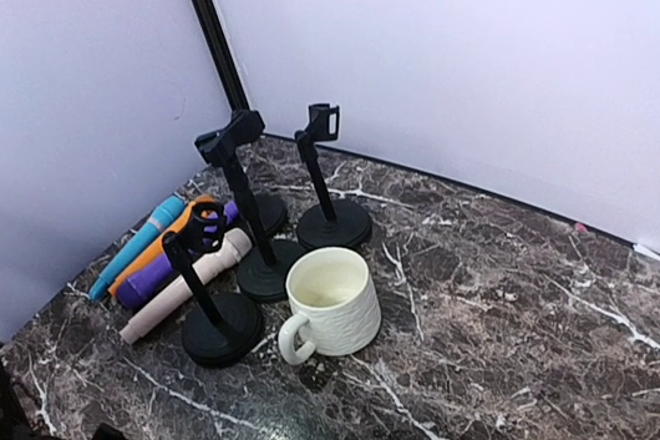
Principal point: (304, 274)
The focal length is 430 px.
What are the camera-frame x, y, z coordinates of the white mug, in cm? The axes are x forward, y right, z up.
(49.5, 3.1, -1.4)
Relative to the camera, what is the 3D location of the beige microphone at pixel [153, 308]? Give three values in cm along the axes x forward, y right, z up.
(56.9, -20.9, -4.7)
